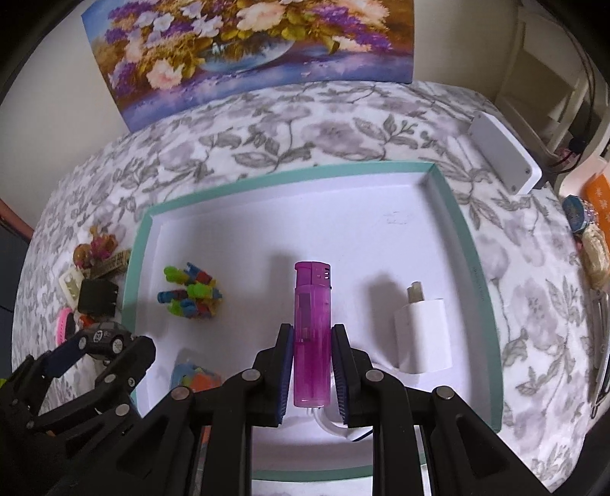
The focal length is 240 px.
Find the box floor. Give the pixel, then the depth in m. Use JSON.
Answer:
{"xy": [362, 237], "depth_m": 0.188}

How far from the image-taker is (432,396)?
0.06 m

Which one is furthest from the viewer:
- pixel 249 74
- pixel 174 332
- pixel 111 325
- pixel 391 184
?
pixel 249 74

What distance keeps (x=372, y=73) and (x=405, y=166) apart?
25.7cm

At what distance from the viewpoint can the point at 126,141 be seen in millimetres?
342

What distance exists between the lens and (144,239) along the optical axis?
0.638ft

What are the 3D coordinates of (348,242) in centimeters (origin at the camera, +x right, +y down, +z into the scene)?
(3.2, -2.2, 18.8)

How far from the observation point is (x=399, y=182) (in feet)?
0.66

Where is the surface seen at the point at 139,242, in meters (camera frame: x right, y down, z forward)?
(-0.168, -0.026, 0.188)

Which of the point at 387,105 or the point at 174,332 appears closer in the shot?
the point at 174,332

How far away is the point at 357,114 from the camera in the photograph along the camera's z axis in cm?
25.2

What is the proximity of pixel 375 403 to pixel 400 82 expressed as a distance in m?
0.45

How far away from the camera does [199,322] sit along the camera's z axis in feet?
0.58

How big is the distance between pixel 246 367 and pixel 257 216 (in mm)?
130

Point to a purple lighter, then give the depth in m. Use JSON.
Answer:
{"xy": [312, 332], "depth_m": 0.117}

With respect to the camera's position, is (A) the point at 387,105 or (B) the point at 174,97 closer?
(A) the point at 387,105

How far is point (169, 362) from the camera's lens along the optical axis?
0.544 feet

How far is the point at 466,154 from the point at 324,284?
10.10 inches

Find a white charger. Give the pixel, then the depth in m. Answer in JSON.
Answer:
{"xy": [421, 340], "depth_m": 0.115}

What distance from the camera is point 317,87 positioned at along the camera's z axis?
29.7 centimetres
